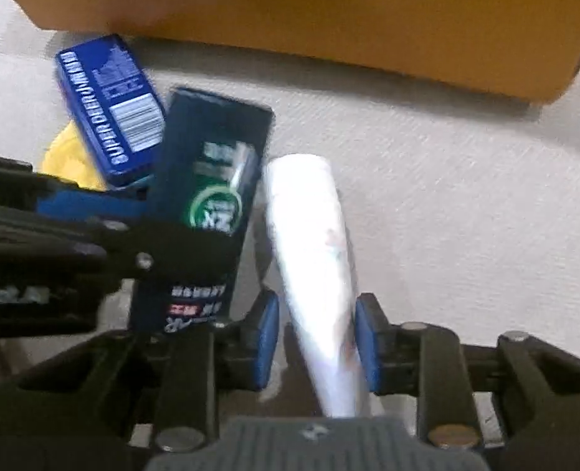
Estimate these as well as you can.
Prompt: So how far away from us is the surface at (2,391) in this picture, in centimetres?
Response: I'd estimate 6.5cm.

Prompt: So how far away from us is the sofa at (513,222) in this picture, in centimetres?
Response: 16.6cm from the camera.

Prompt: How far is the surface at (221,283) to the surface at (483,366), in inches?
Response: Straight line: 4.1in.

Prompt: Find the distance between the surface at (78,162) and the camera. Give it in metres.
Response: I'd say 0.201m.

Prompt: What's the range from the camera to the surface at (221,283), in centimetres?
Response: Approximately 16.9cm.

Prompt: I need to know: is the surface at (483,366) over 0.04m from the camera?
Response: Yep.

